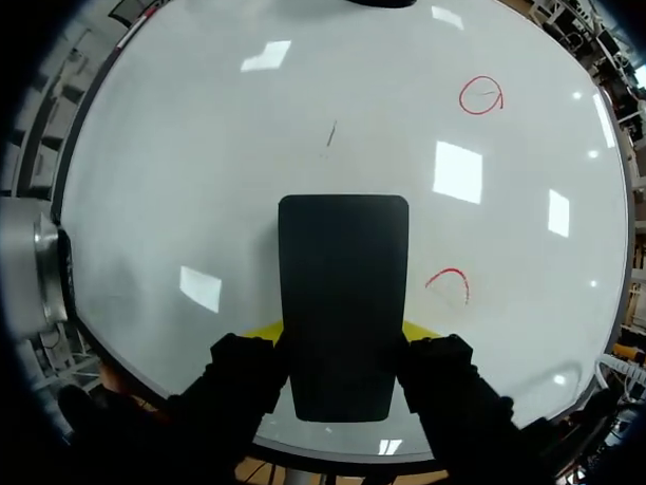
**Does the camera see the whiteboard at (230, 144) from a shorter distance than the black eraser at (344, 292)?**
no

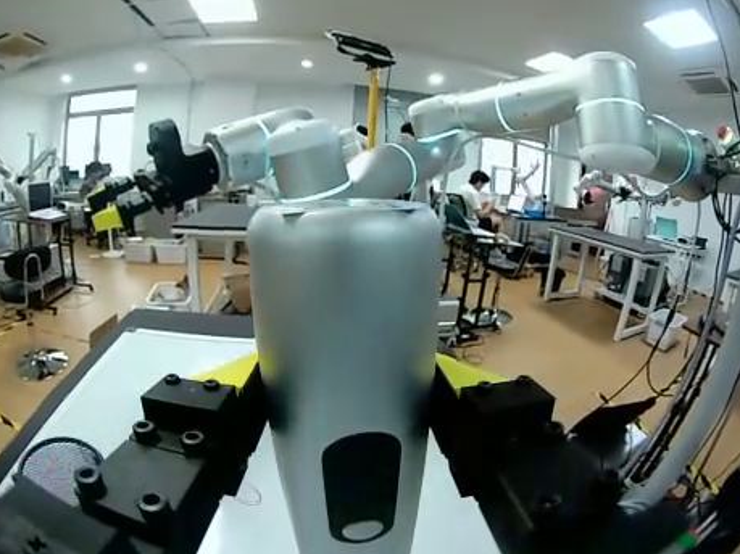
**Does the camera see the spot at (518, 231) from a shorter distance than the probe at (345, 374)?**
no

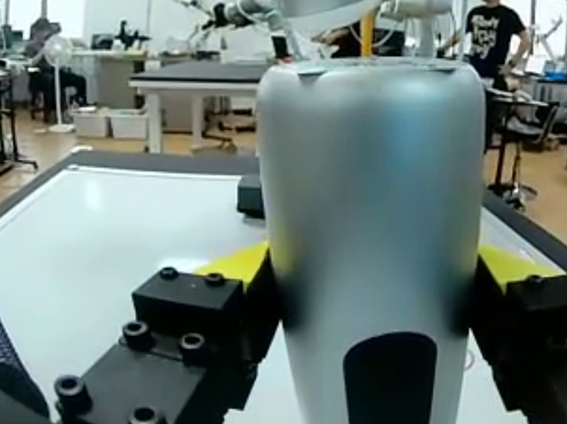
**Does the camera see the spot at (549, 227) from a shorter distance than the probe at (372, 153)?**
no

